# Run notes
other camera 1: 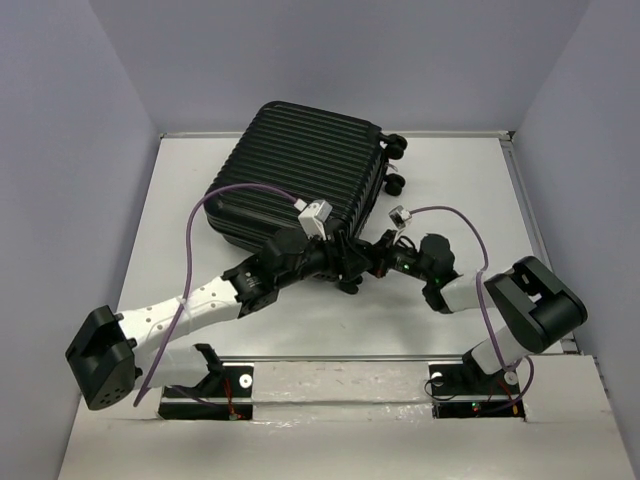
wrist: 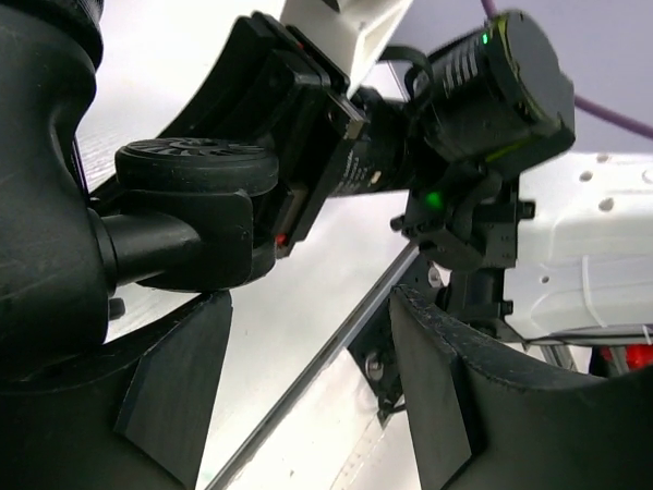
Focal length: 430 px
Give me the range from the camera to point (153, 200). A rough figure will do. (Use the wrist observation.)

120 mm.

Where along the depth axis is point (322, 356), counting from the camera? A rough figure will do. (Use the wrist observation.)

411 mm.

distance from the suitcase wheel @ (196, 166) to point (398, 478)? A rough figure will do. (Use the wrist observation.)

445 mm.

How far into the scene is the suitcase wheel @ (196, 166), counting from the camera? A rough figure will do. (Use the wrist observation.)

120 mm.

